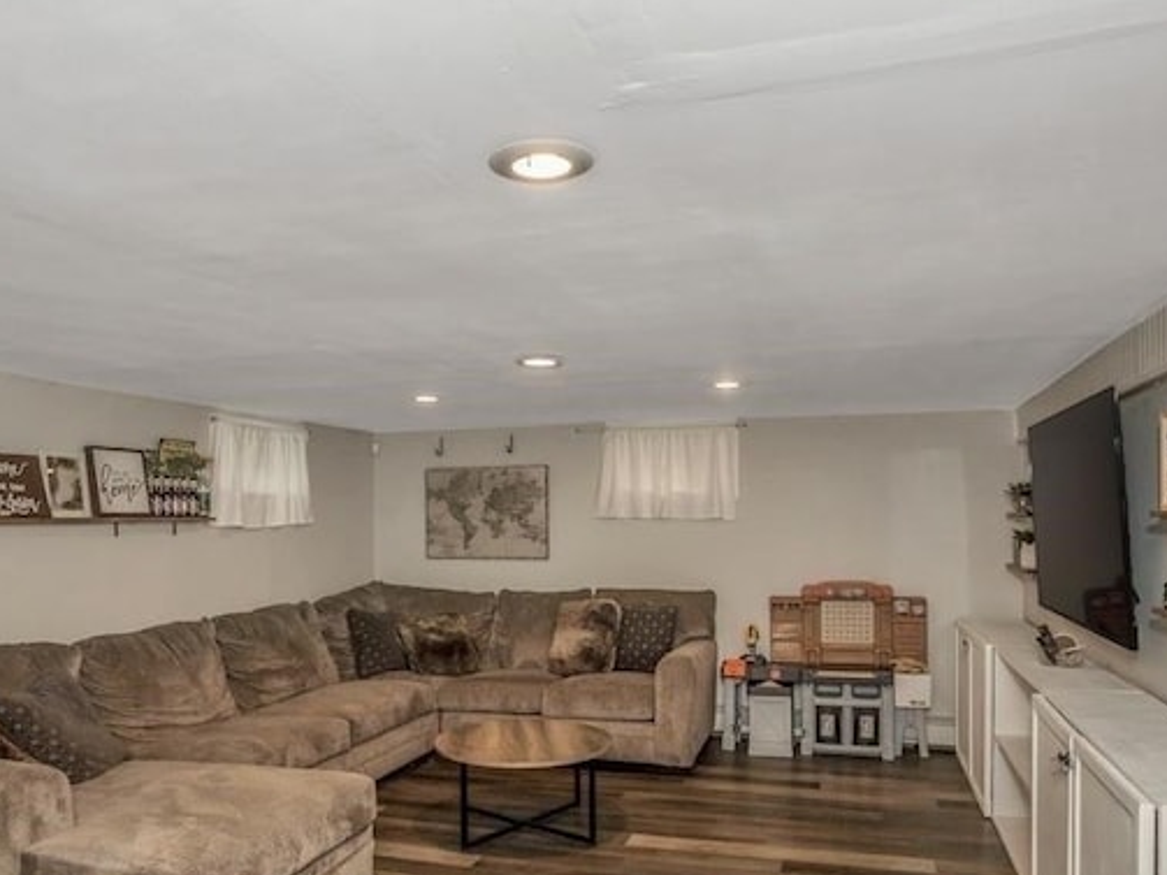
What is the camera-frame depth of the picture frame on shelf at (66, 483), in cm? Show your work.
Opposite edges: (61, 454), (71, 520)
Physical size parallel to the image plane: about 29.2 cm
Size in the image = sqrt((71 - 61)^2 + (520 - 454)^2) = 67 px
Focal length: about 920 px
Distance from the camera = focal length * physical size / size in the image = 920 * 29.2 / 67 = 401.0 cm
